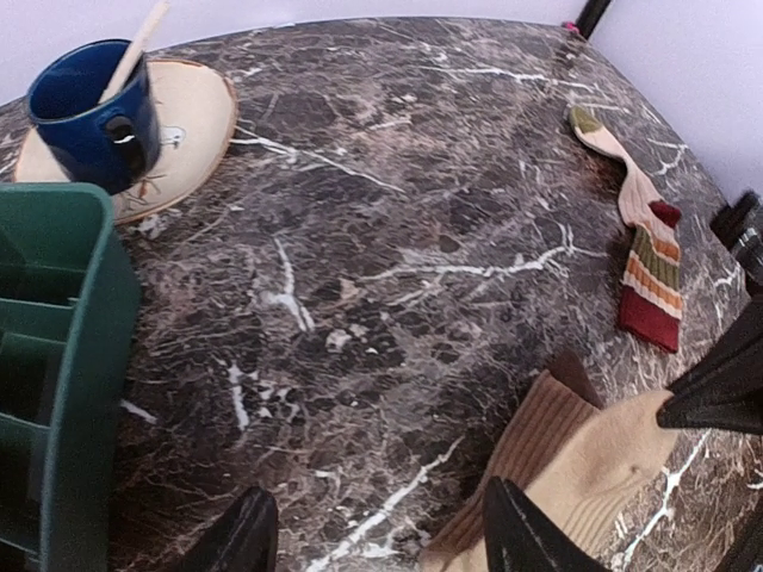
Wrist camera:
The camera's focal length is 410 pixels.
From the gripper's perspective, how far above or below its aim is the cream saucer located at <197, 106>? -> up: 102mm
how far do my fingers have to go to hit the blue mug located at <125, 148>, each way -> left: 142mm, up: 77mm, forward: 149mm
The gripper tips — how far from the plain tan sock located at <552, 411>? -> about 192mm
Are the gripper fingertips closer than 200mm to the green tray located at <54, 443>? Answer yes or no. -> yes
In gripper-forward terms, how far away is the cream saucer from the tips? -> about 274mm
How much do the fingers need to go left or right to get in line with the cream saucer? -> left: 148mm
